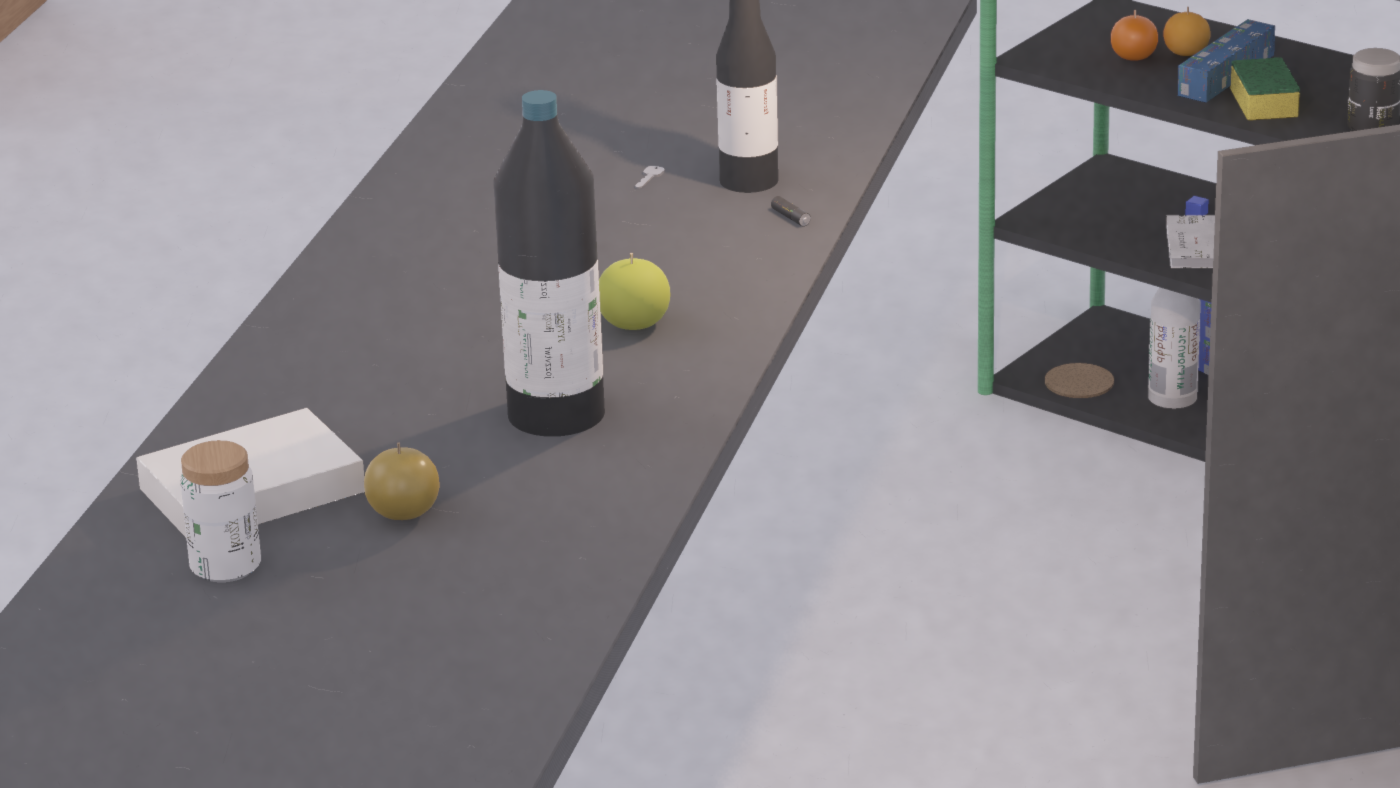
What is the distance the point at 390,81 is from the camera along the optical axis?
600.7cm

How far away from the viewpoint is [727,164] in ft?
12.307

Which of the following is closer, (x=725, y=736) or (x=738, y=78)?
(x=738, y=78)

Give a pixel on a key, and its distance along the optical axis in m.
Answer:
[650,175], 3.794 m

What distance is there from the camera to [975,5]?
421.3 cm

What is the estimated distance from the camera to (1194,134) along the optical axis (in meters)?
5.733

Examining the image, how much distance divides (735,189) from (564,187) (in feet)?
1.861

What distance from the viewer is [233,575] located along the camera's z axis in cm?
310.5

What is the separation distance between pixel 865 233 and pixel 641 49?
1.410 metres

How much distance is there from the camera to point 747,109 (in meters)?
3.713

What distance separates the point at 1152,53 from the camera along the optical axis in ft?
15.743

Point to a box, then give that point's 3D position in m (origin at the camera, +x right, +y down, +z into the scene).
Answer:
(277,462), at (-0.367, 0.059, 3.225)

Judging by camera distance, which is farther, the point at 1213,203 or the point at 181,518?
the point at 1213,203

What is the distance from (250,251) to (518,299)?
2265mm

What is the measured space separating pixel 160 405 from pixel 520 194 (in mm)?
1939

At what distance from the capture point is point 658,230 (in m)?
3.685

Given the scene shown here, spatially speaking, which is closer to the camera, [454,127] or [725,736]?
[454,127]

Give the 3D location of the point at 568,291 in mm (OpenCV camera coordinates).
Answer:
(-115, -90, 3255)

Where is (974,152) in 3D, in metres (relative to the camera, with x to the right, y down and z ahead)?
(0.421, -0.370, 5.698)
